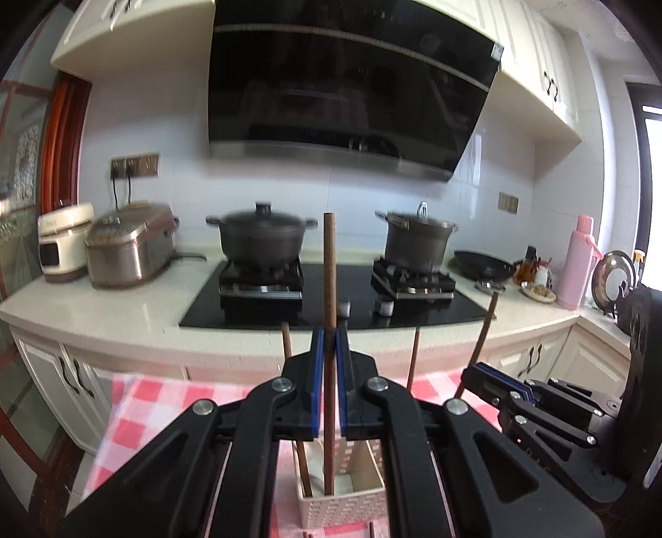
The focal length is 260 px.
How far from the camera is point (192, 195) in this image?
83.6cm

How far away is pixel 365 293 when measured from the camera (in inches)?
27.72

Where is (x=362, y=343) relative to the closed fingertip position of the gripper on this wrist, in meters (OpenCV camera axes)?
(0.064, 0.103, 0.347)

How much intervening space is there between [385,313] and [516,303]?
0.569 metres

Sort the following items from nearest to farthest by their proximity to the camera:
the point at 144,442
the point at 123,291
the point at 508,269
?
the point at 144,442
the point at 123,291
the point at 508,269

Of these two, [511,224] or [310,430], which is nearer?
[310,430]

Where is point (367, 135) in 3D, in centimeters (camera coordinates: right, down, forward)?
(12.3, -45.0, 75.2)

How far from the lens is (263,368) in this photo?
0.420m

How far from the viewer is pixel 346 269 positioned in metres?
0.883

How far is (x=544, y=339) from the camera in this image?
65.7 cm

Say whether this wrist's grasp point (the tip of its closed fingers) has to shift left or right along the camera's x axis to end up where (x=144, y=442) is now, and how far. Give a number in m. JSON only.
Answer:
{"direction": "left", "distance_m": 0.301}

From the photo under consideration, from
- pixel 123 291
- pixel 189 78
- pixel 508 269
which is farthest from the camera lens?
pixel 508 269

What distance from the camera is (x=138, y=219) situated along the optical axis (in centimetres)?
54.5

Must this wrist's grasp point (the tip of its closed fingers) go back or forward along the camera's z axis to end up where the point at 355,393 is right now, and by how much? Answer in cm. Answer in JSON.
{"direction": "back", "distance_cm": 5.3}

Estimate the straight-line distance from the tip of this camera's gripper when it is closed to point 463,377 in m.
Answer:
0.110

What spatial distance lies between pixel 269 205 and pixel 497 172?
1.150 m

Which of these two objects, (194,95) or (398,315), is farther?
(194,95)

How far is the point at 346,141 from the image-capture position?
2.502 feet

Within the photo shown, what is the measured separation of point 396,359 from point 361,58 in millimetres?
792

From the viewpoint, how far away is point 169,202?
823 millimetres

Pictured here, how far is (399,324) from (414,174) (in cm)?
61.2

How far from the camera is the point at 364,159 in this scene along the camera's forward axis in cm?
82.6

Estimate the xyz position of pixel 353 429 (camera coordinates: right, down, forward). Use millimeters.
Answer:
(7, 47, 66)

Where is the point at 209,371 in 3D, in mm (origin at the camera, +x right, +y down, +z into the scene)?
(-228, 187, 423)

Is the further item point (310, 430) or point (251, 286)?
point (251, 286)

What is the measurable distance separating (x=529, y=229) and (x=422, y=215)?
1.033 metres

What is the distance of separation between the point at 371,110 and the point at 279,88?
292mm
